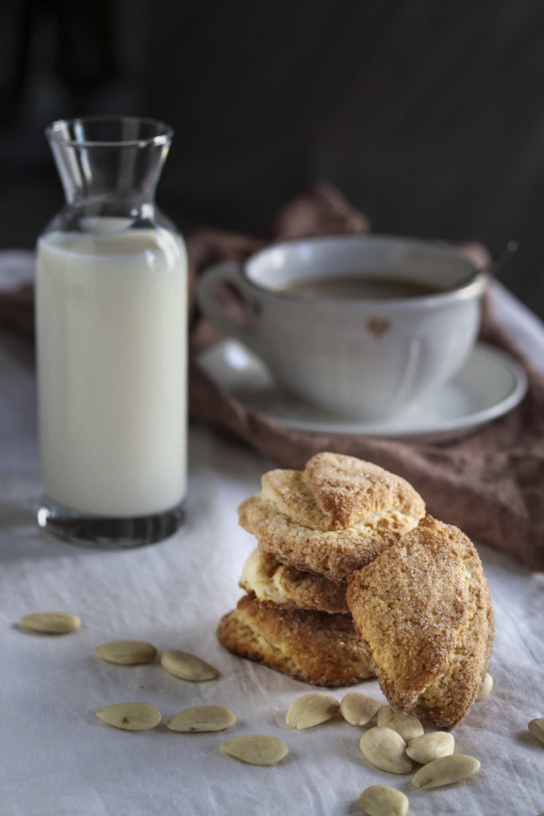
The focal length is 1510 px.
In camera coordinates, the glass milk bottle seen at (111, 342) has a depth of 60.1 cm.
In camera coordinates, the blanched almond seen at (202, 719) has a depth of 51.4 cm.
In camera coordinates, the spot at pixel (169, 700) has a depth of 52.9 cm.
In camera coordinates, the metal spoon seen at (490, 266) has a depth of 72.6 cm.
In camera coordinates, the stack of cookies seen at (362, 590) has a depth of 51.6 cm.
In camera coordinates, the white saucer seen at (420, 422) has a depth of 71.5 cm.
